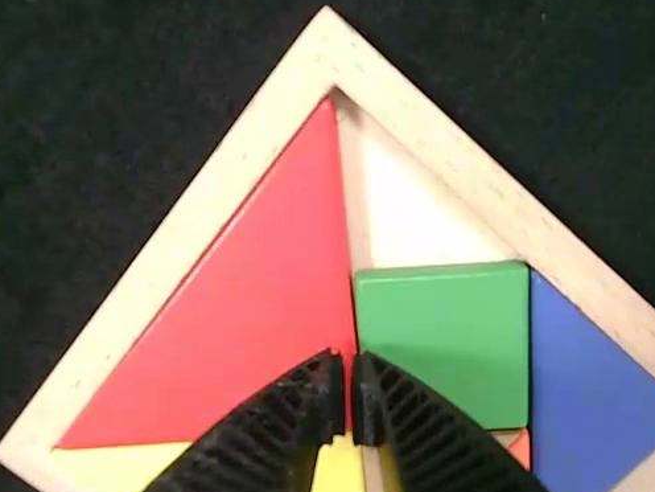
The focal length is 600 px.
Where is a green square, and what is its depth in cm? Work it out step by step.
Position in the image: (439, 341)
Opposite edges: (359, 345), (528, 345)
Size in pixels = 528 - 359 = 169 px
Physical size ≈ 3.6 cm
Distance from the camera = focal length · physical size / size in pixels = 600 · 3.6 / 169 = 12.8 cm
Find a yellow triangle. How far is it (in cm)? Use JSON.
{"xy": [108, 471], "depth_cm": 13.9}
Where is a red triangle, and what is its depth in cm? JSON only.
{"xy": [235, 315], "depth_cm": 12.9}
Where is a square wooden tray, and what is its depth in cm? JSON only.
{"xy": [491, 180], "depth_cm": 12.5}
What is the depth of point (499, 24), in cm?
12.0
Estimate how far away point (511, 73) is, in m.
0.122
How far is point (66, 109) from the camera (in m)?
0.124
